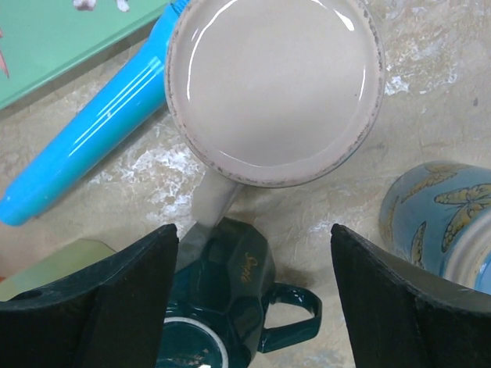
Suppose the tray at [53, 34] gets bumped rightward in the photo. Does that move it toward the centre?
yes
Measuring x from the photo's centre, increasing to the right, is the tray at [53, 34]'s horizontal error negative or positive?
negative
